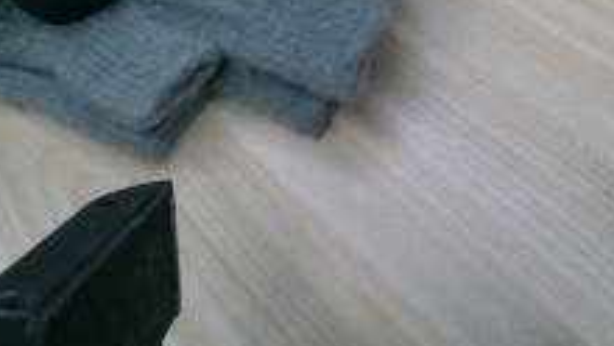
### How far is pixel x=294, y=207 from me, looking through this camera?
Roughly 14.4 centimeters

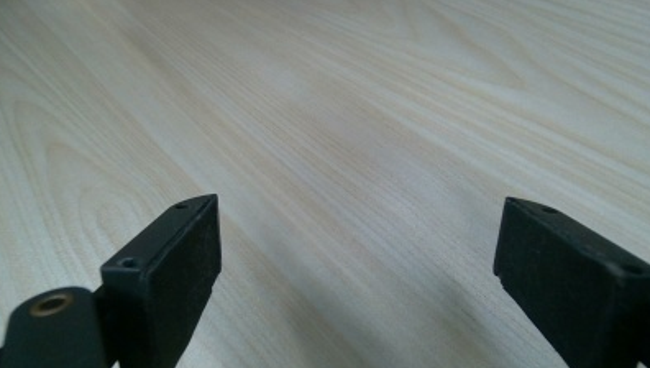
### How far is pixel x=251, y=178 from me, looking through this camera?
Roughly 14.9 centimeters

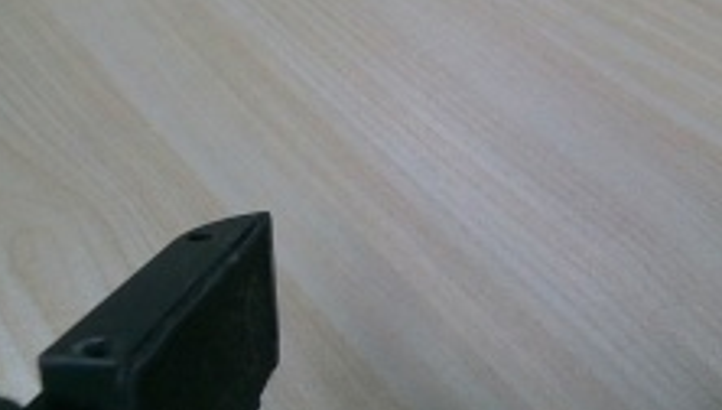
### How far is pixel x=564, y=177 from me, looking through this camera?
Roughly 14.1 centimeters

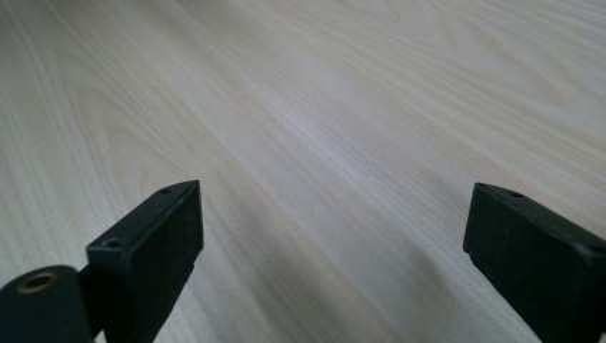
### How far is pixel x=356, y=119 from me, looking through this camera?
Roughly 15.0 centimeters

